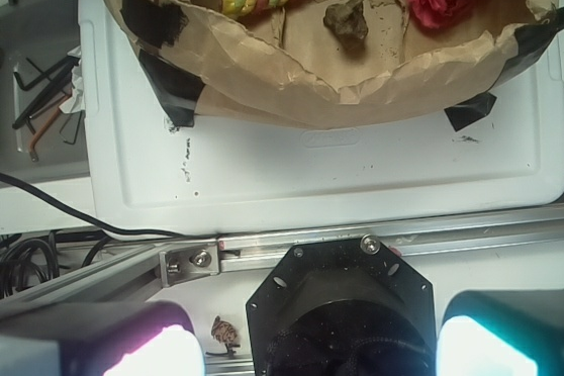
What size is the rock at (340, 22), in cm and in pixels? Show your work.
True size ≈ 3.1 cm
Edge pixels: (326, 25), (364, 18)
Size in pixels = √((364 − 326)² + (25 − 18)²) = 39 px
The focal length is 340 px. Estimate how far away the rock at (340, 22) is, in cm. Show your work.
Depth = focal length × true size ÷ size in pixels = 340 × 3.1 ÷ 39 = 27.0 cm
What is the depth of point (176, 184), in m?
0.292
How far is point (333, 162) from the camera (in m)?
0.289
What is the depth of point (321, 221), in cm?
29.1
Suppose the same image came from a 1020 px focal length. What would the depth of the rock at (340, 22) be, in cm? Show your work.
Depth = focal length × true size ÷ size in pixels = 1020 × 3.1 ÷ 39 = 81.1 cm
